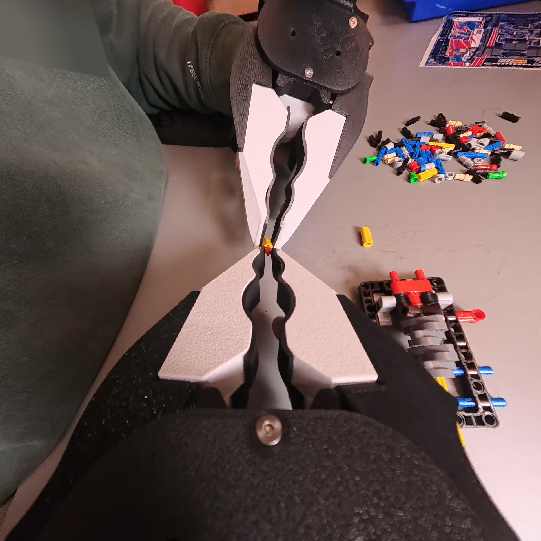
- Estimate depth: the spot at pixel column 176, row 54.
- Maybe 257 mm.
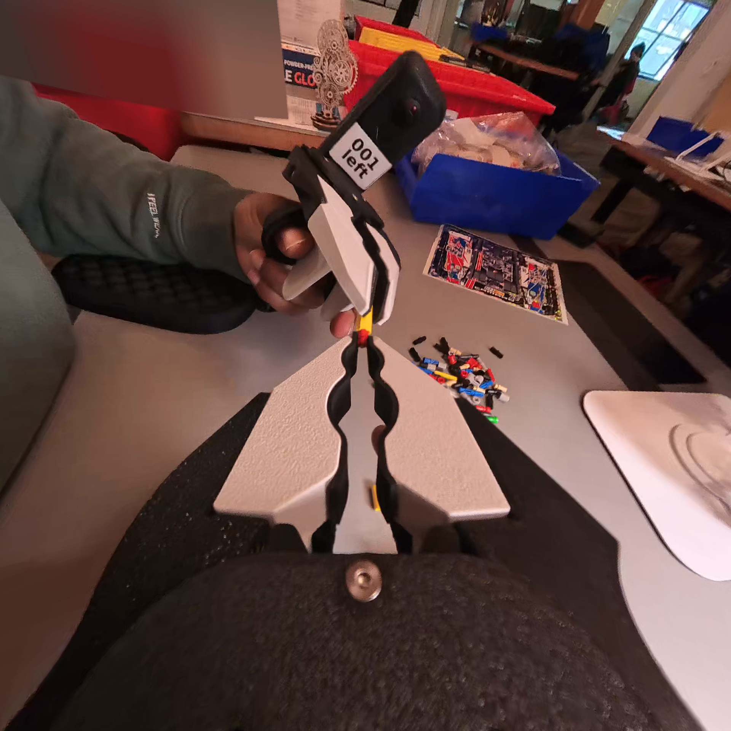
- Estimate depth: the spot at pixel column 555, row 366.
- Maybe 349 mm.
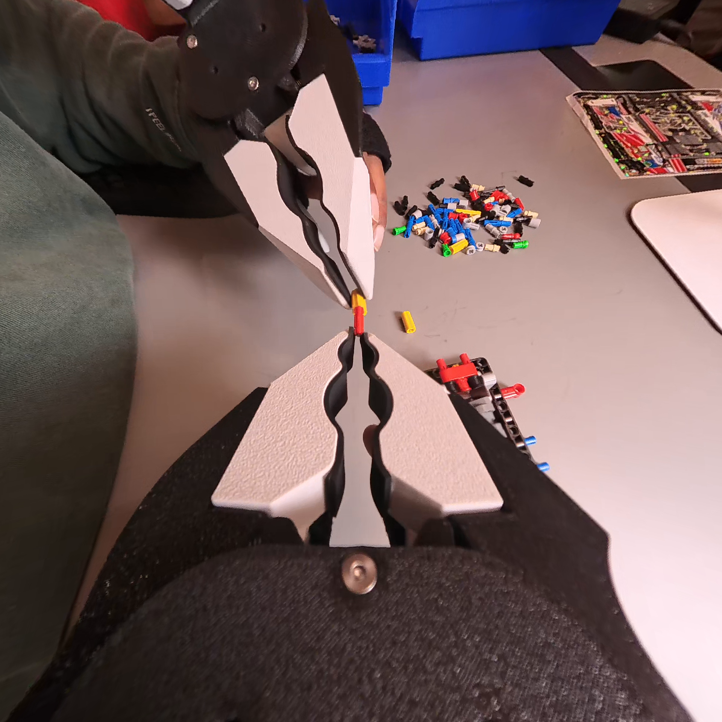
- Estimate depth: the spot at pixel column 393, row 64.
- Maybe 431 mm.
